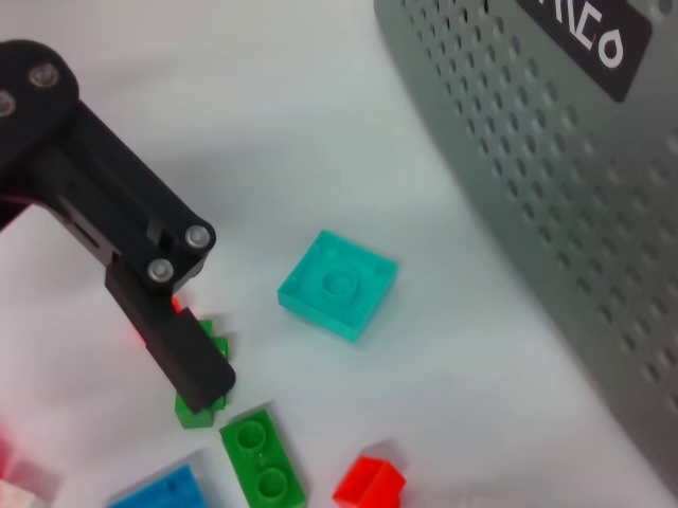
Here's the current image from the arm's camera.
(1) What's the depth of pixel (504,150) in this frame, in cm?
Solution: approx. 21.3 cm
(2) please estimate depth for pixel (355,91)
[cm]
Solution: approx. 29.3 cm
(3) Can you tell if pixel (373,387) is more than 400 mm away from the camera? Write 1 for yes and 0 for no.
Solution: 0
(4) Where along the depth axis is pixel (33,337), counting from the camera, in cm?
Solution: approx. 22.3 cm
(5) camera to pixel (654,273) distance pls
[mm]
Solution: approx. 164 mm
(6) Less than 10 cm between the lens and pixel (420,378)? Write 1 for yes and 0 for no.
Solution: 0
